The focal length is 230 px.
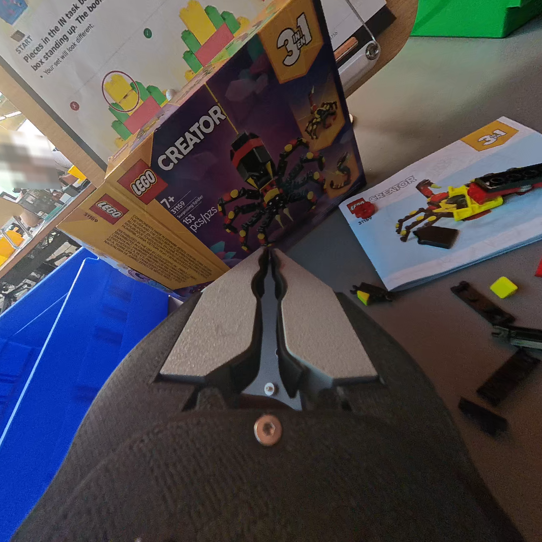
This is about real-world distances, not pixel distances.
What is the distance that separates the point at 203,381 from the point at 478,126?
10.67 inches

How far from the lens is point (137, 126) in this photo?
20.8 cm

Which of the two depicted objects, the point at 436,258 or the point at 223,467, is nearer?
the point at 223,467

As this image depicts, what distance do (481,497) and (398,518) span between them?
0.019m

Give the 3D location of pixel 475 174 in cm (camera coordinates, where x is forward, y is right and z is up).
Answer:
(16.5, 14.8, 7.0)

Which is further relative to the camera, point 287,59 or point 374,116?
point 374,116

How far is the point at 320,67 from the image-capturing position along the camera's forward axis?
0.466ft

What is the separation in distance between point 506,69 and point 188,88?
0.275 metres

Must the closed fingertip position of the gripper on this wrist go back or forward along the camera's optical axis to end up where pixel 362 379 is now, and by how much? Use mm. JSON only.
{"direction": "back", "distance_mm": 88}

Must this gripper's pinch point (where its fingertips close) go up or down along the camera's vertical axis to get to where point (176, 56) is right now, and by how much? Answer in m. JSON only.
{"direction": "up", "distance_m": 0.170}

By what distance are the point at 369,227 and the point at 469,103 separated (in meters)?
0.153

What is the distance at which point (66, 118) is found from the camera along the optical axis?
0.198m

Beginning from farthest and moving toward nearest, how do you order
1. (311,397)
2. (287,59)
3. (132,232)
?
(132,232)
(287,59)
(311,397)

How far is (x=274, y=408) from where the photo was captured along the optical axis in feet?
0.491

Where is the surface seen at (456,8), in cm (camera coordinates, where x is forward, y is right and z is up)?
(24.2, 19.7, 27.9)

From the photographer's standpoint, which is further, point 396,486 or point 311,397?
point 311,397

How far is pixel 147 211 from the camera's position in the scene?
0.504 ft

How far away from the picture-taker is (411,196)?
0.183 meters

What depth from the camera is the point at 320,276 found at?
0.626 ft

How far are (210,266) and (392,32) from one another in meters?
0.269

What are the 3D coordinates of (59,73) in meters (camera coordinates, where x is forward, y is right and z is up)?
(0.190, -0.176, 0.164)

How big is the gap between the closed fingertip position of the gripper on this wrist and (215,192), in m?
0.058

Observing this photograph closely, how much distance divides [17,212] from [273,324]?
2187 millimetres

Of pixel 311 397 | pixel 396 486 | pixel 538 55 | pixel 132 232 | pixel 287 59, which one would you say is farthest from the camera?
pixel 538 55

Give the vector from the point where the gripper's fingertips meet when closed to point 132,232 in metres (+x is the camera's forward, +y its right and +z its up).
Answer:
(0.006, -0.097, 0.012)

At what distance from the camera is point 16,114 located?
9.996ft

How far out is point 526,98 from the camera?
0.177m
